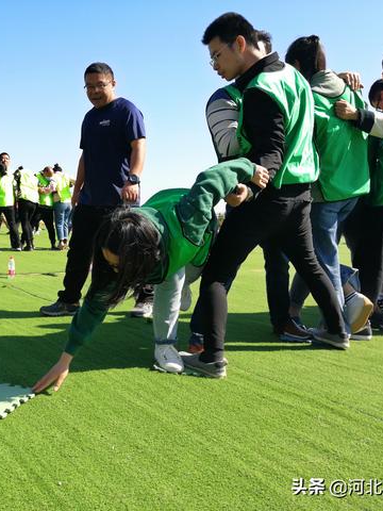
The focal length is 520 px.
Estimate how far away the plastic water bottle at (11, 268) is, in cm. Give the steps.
Edges: (11, 255), (11, 278)
Actual size ≈ 30.3 cm
Apparent size = 278 − 255 = 23 px
Depth = focal length × actual size / apparent size = 520 × 30.3 / 23 = 685.0 cm
